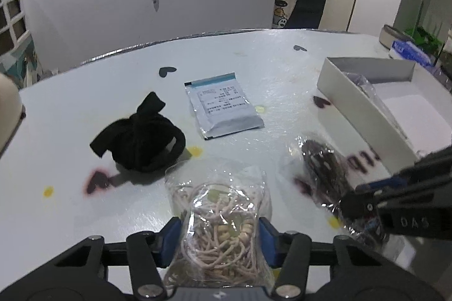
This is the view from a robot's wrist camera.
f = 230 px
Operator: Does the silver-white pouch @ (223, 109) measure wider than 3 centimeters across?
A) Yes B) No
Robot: A)
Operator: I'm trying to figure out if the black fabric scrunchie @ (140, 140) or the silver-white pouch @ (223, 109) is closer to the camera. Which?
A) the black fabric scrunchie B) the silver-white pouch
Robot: A)
